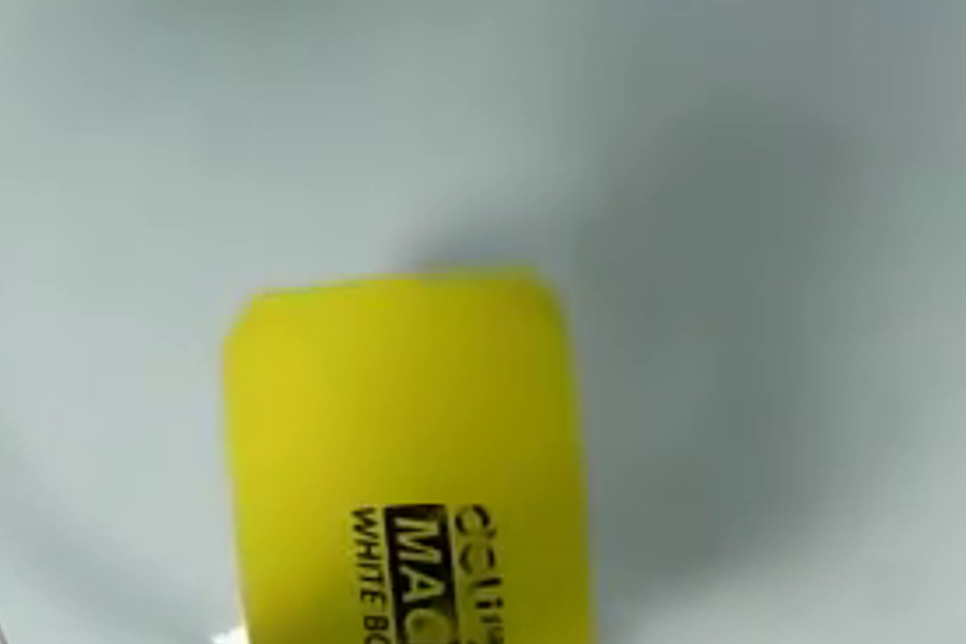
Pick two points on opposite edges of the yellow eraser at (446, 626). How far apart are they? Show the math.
Physical size ≈ 4.7 cm
Edges: (248, 643), (590, 615)
Size in the image = √((590 − 248)² + (643 − 615)²) = 343 px
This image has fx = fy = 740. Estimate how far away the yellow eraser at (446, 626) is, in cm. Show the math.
Distance = focal length × physical size / size in the image = 740 × 4.7 / 343 = 10.1 cm
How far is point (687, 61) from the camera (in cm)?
18.1
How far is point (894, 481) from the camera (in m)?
0.17
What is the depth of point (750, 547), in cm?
17.3
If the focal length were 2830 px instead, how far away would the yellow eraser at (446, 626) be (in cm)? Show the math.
Distance = focal length × physical size / size in the image = 2830 × 4.7 / 343 = 38.8 cm
